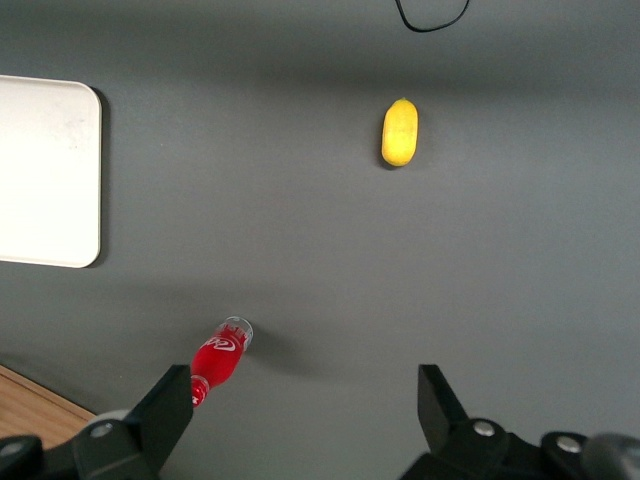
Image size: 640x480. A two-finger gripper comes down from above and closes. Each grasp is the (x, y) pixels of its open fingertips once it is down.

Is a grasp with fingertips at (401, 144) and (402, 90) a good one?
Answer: No

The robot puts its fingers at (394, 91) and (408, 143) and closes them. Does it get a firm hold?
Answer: No

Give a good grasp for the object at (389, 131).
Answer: [[374, 130], [421, 137]]

